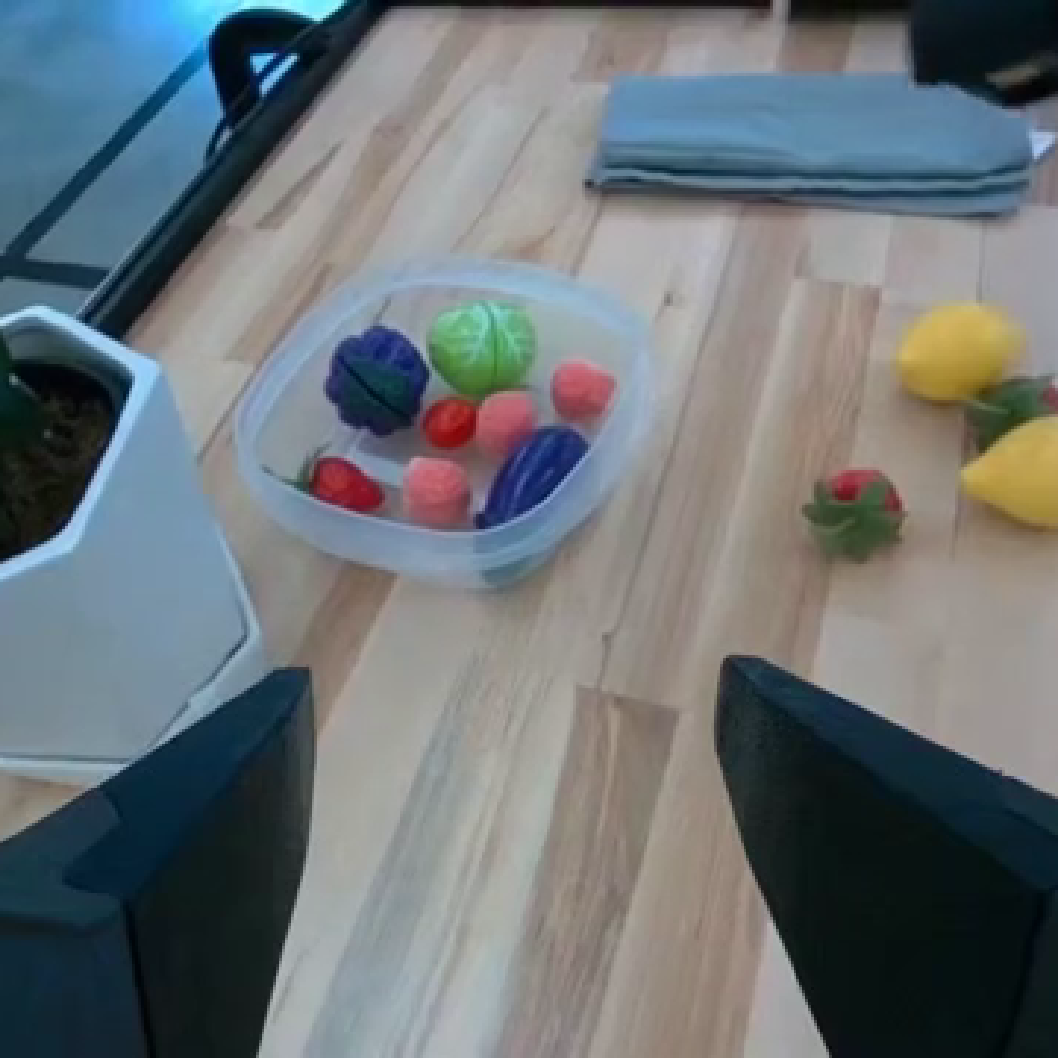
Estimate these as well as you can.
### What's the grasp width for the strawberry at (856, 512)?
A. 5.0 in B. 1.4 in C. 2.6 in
B. 1.4 in

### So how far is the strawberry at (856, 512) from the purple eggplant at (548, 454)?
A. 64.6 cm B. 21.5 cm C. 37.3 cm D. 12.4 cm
D. 12.4 cm

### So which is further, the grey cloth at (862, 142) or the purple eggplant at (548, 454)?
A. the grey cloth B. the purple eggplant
A. the grey cloth

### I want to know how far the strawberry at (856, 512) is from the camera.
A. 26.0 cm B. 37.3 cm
B. 37.3 cm

